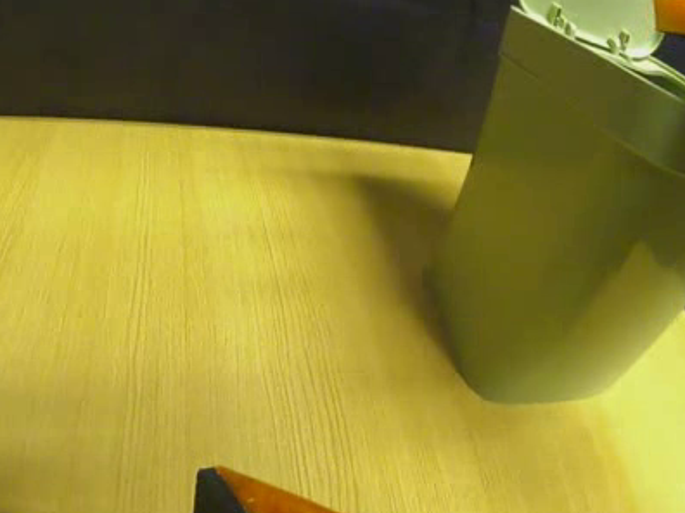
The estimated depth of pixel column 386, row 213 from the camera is 25.6 inches.
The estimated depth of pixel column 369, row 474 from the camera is 14.2 inches.
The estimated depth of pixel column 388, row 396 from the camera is 16.7 inches.
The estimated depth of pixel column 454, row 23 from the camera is 23.6 inches.
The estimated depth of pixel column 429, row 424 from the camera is 16.3 inches.
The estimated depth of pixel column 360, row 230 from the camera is 23.7 inches.
